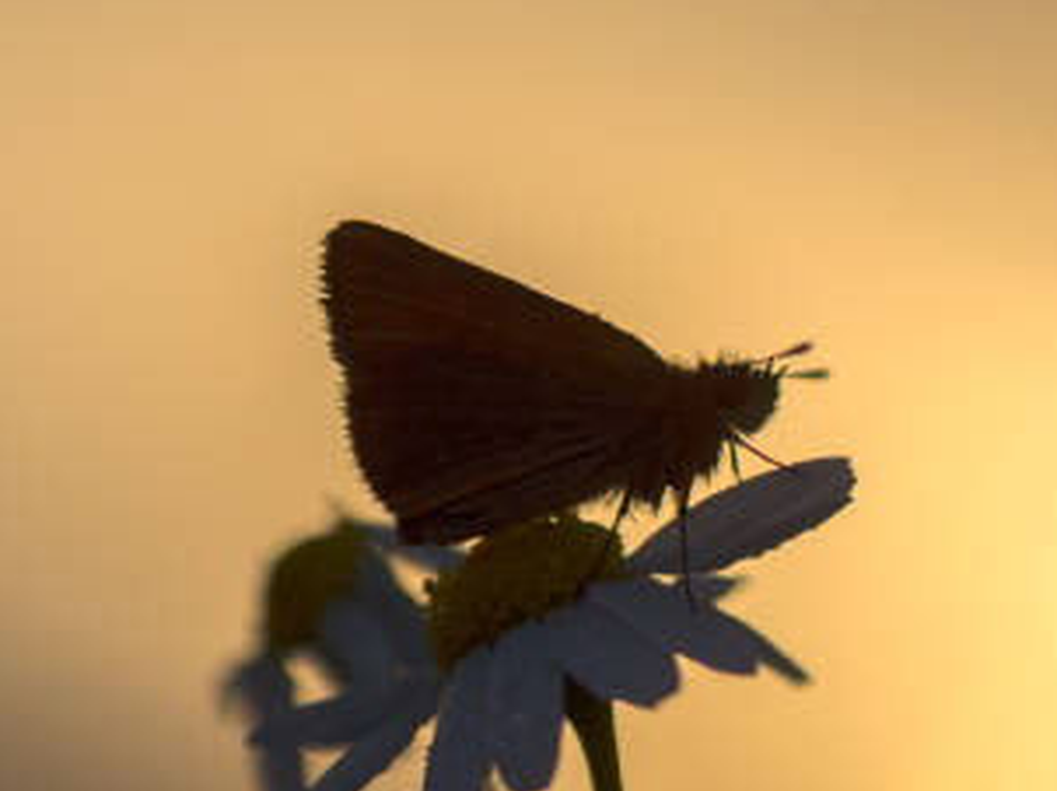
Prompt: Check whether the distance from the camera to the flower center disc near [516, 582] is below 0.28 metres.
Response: Yes.

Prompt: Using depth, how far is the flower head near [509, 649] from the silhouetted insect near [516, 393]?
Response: 0.012 metres.

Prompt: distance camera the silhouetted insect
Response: 0.116 metres.

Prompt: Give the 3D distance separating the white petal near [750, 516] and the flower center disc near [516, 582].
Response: 0.010 metres.

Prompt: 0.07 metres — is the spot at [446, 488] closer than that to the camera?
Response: No.

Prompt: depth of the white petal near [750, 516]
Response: 0.123 metres.

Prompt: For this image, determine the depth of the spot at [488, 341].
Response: 0.115 metres.

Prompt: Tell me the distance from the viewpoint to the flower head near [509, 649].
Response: 0.125 metres.

